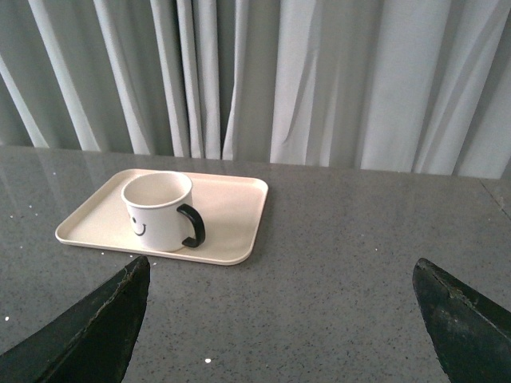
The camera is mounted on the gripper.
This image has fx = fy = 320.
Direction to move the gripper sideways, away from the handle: right.
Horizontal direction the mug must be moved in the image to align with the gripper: right.
